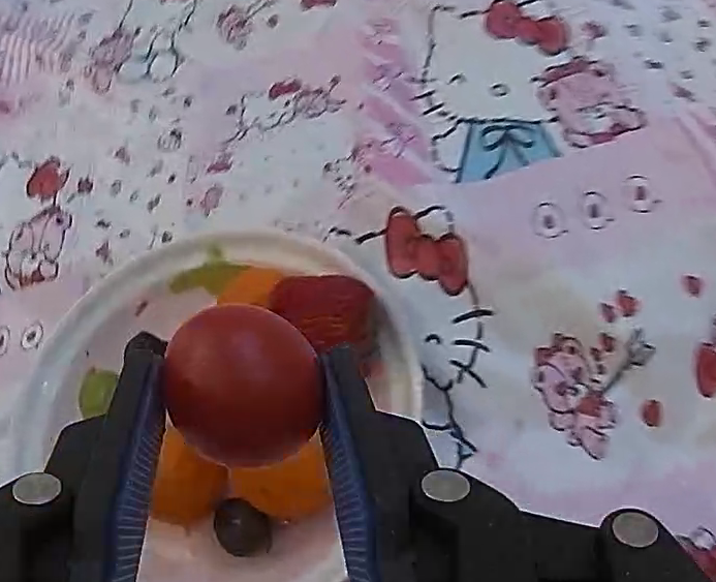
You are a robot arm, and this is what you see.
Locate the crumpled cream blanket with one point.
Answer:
not in this picture
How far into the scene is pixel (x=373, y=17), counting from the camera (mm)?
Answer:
~387 millimetres
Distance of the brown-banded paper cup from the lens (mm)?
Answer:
no brown-banded paper cup in this image
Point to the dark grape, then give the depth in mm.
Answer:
(x=242, y=528), 243 millimetres
